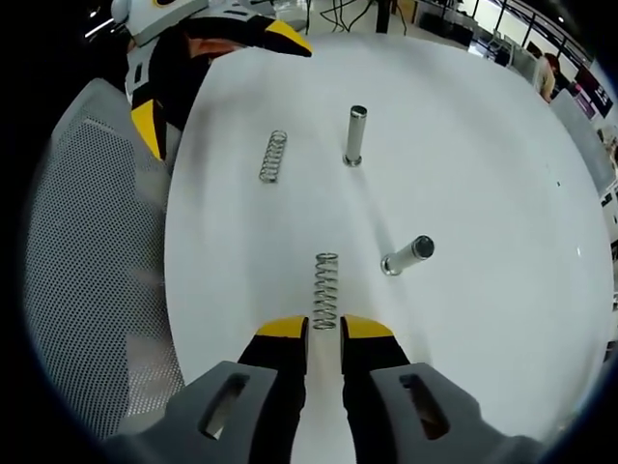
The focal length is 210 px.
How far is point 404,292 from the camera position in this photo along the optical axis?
0.435 ft

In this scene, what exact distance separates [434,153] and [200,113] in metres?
0.300

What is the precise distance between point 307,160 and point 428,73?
29.1 centimetres

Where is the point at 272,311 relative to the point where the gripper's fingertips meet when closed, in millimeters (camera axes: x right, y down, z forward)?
(-35, -3, 8)

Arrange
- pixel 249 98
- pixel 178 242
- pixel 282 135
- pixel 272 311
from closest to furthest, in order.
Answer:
pixel 272 311, pixel 178 242, pixel 282 135, pixel 249 98

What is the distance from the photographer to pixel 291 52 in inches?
5.18

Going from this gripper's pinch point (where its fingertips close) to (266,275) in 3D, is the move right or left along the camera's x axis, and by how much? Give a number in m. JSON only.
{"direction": "left", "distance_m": 0.041}

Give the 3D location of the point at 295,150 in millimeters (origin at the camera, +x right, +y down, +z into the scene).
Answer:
(-20, -73, 181)

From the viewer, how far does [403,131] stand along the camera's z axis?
0.184 m

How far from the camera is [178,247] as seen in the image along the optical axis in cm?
15.5

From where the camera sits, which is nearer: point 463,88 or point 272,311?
point 272,311

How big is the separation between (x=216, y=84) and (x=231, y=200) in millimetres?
251

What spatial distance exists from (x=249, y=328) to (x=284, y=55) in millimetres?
408

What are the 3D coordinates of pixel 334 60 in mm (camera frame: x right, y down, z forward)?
(28, -272, 250)

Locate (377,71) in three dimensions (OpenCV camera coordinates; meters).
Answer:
(0.090, -0.238, 0.233)

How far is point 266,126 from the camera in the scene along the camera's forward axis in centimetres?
19.6

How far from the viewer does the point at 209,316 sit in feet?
0.438

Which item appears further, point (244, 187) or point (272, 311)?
point (244, 187)

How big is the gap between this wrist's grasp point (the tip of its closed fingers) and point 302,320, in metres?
0.030

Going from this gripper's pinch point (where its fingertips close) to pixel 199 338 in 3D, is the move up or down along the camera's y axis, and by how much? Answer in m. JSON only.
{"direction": "down", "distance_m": 0.026}

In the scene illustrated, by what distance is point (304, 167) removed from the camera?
0.173m

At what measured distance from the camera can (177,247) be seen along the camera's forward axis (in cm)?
15.5

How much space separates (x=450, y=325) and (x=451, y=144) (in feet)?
0.599

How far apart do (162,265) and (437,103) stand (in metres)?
0.386

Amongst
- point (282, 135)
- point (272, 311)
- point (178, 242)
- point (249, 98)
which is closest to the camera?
point (272, 311)

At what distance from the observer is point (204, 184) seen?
17.6 centimetres

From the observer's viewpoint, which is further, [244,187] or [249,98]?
[249,98]
